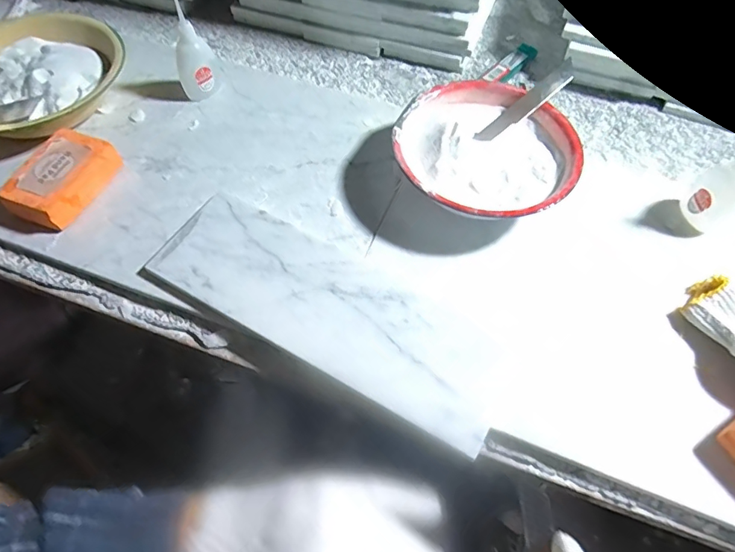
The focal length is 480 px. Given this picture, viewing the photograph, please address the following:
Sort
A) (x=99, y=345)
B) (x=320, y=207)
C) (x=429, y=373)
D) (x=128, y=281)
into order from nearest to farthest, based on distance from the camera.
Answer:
(x=429, y=373), (x=128, y=281), (x=320, y=207), (x=99, y=345)

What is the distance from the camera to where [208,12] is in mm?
653

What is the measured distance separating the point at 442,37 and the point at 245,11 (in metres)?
0.255

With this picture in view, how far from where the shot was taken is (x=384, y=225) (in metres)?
0.444

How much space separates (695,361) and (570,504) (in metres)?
0.862

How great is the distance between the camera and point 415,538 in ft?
0.979

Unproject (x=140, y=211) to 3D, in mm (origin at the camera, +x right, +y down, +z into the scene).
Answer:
(-212, -60, 448)

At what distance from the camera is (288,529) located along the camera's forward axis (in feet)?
0.892

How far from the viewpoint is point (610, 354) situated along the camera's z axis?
0.387 metres

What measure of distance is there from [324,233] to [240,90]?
0.227 m

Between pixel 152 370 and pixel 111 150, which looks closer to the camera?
pixel 111 150

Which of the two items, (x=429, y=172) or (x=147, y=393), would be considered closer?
(x=429, y=172)

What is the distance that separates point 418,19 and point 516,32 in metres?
0.153

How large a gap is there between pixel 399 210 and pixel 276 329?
0.533 feet

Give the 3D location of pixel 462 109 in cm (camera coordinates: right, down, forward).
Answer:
(9.1, -16.0, 46.1)

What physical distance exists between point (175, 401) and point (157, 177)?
83.9 cm

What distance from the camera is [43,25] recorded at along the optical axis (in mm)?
543

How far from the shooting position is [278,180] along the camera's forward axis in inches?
18.49

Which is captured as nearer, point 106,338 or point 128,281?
point 128,281

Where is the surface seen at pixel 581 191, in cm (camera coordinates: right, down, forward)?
(20.7, -8.2, 46.7)

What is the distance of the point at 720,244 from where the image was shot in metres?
0.436

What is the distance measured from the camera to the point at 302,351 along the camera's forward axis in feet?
1.194

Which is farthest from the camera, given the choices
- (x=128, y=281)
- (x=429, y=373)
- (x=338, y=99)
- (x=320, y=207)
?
(x=338, y=99)
